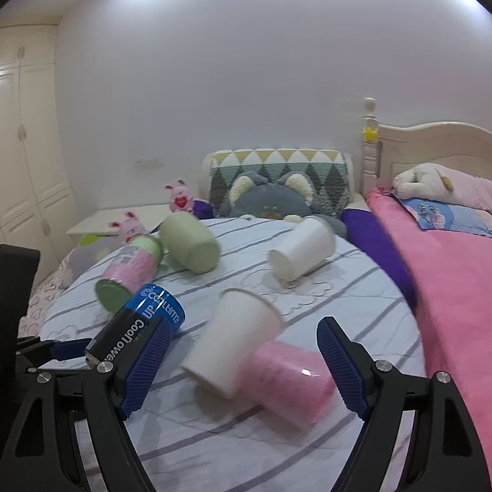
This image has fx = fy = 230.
[request] After rotating the image 180 degrees, would the pink cup located at (x=285, y=378) be shown lower than the white paper cup located at (x=308, y=245)?
[reply] no
[request] In top-left-origin pixel coordinates, would checking whether the y of the pink cup located at (x=285, y=378) exceeds the y of the white paper cup located at (x=308, y=245) return true?
[reply] yes
